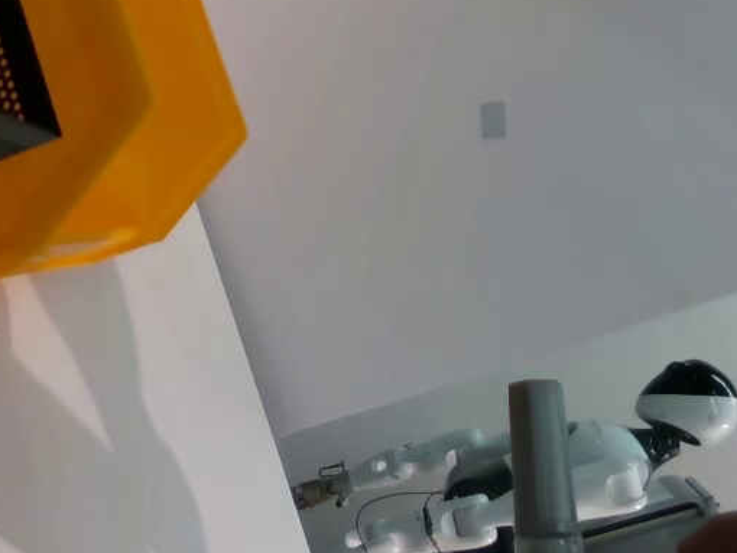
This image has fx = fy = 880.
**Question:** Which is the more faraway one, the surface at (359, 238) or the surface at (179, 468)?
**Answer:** the surface at (359, 238)

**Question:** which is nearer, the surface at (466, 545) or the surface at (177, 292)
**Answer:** the surface at (177, 292)

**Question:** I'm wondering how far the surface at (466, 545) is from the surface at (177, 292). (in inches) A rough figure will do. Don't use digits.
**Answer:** fifty-two inches

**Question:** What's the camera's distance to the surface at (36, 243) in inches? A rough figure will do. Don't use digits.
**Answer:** twelve inches

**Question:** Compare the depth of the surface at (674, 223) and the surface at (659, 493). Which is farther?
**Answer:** the surface at (659, 493)

